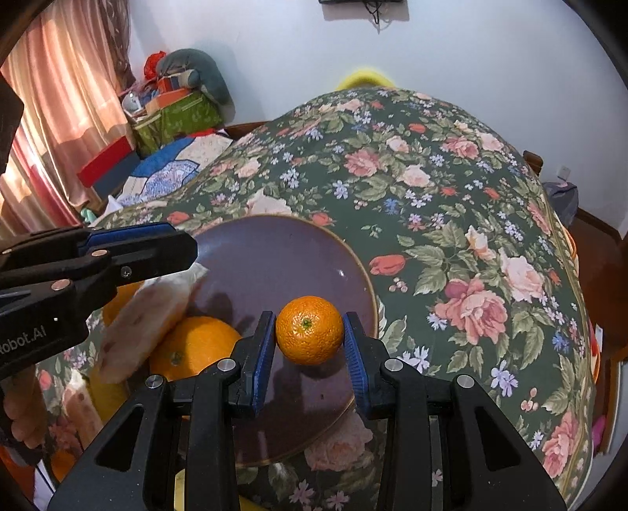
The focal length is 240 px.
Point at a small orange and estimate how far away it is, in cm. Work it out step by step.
Pixel: (309, 330)
Edges: (307, 365), (311, 296)
Size in pixels = √((311 − 307)² + (365 − 296)²) = 69 px
Actual size ≈ 3.2 cm
Depth = focal length × actual size ÷ size in pixels = 240 × 3.2 ÷ 69 = 11.1 cm
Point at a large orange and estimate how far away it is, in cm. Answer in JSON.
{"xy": [192, 346], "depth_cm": 10.7}
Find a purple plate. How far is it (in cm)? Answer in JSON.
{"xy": [275, 252], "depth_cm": 19.3}
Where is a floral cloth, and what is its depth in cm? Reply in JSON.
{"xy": [451, 220], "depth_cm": 19.6}
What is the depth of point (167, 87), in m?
1.03
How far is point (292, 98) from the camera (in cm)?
119.6
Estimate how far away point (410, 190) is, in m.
0.24
